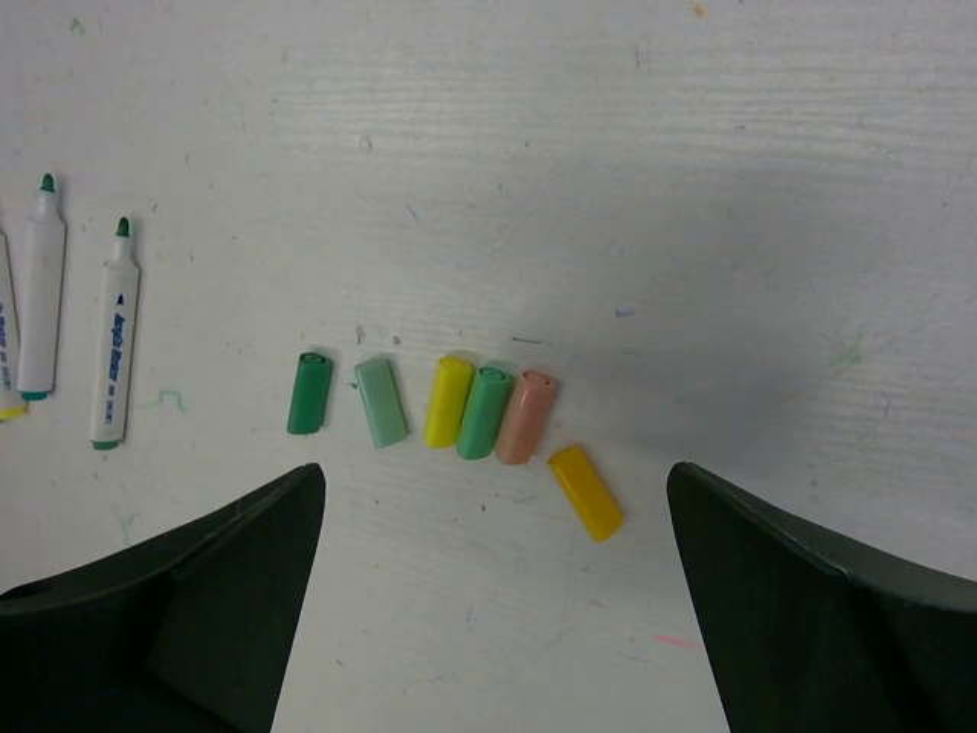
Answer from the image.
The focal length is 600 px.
real length of the yellow cap at (571, 466) (cm)	3.2
grip width for the green cap at (490, 396) (cm)	1.2
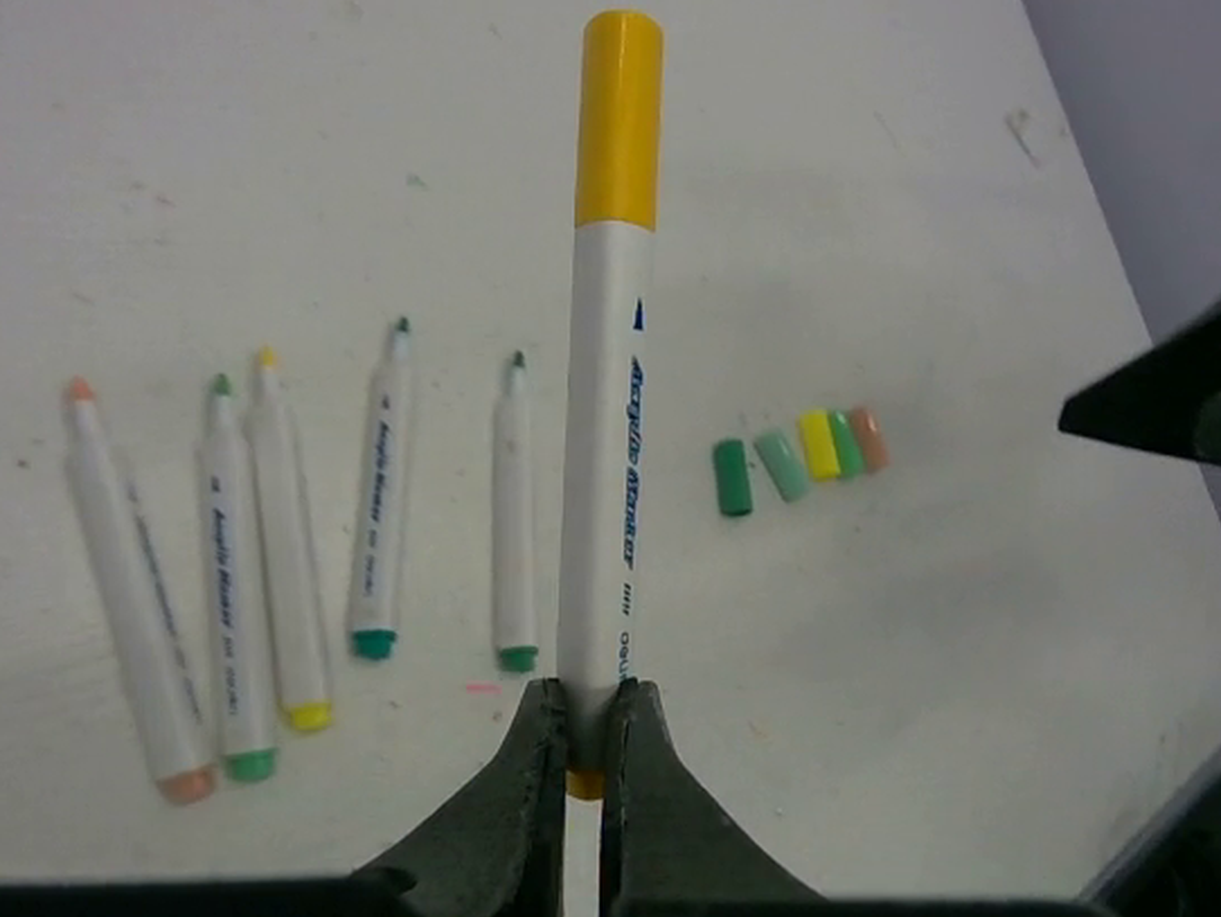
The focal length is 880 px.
real length of the pen at (113, 519) (cm)	11.5
